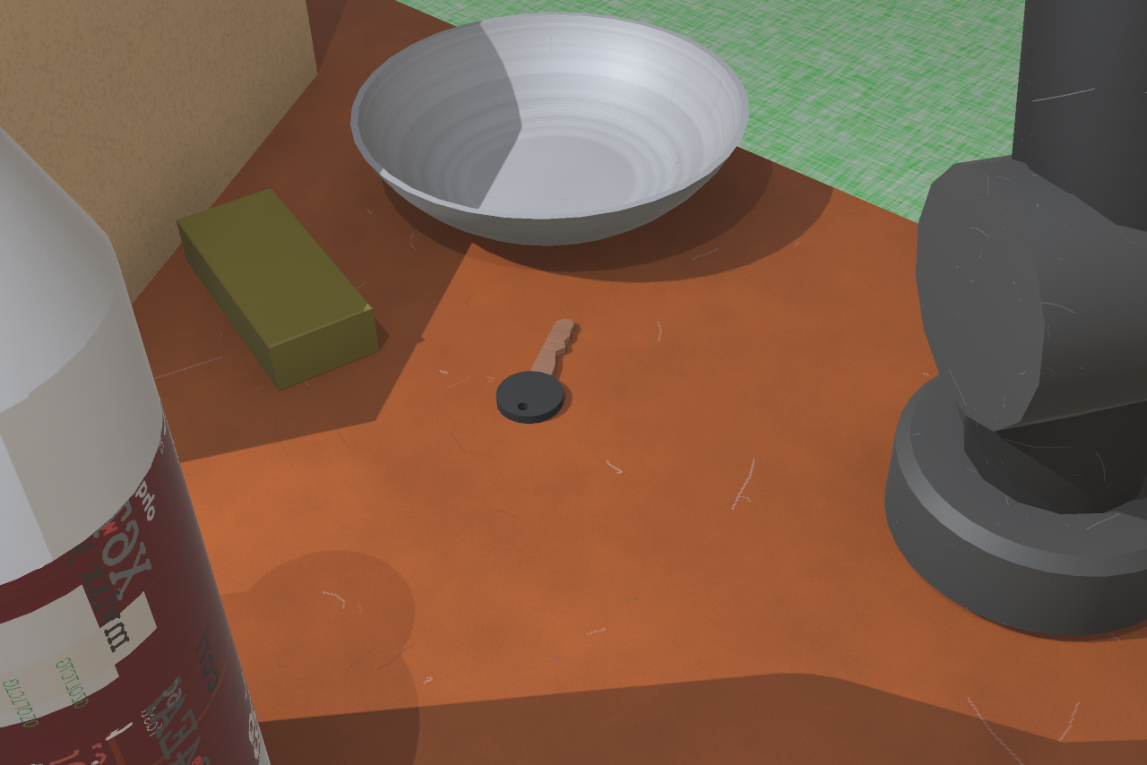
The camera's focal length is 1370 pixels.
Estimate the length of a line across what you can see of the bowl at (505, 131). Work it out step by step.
True size ≈ 16.0 cm
Endpoints: (354, 140), (747, 117)
Size in pixels = √((747 − 354)² + (140 − 117)²) = 394 px
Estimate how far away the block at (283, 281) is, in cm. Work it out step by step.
True size ≈ 4.5 cm
Endpoints: (228, 320), (325, 252)
Size in pixels = √((325 − 228)² + (320 − 252)²) = 118 px
Depth = focal length × true size / size in pixels = 1370 × 4.5 / 118 = 52.2 cm
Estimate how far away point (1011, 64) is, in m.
2.282
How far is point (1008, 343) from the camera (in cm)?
35.5
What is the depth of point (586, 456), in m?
0.472
